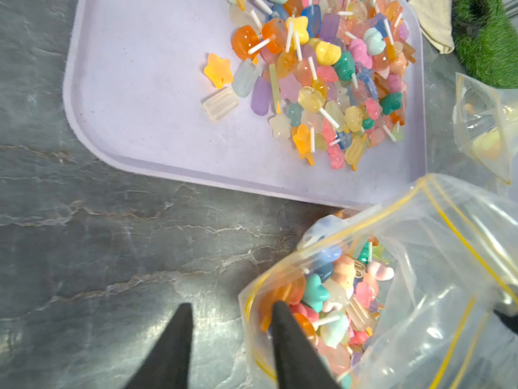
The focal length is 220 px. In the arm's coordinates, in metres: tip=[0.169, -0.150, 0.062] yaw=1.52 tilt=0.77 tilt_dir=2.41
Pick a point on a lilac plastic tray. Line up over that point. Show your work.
Lilac plastic tray: at (137, 87)
Spot straight below the gripper: (186, 285)
Offset right in the picture ≈ -0.033 m
Offset up in the picture ≈ 0.111 m
Picture right, in the arm's axes = (cos(yaw), sin(yaw)) = (cos(1.52), sin(1.52)) = (0.051, 0.999)
Picture up, in the arm's axes = (-sin(yaw), cos(yaw)) = (-0.999, 0.051)
Move = offset right · picture right + offset up · picture up = -0.033 · (0.051, 0.999) + 0.111 · (-0.999, 0.051) = (-0.113, -0.027) m
Target = tip + move = (0.169, -0.150) + (-0.113, -0.027) = (0.056, -0.177) m
Length of the move = √((-0.113)² + (-0.027)²) = 0.116 m
Lined up before moving (within 0.02 m)? 0.116 ≥ 0.02, so no
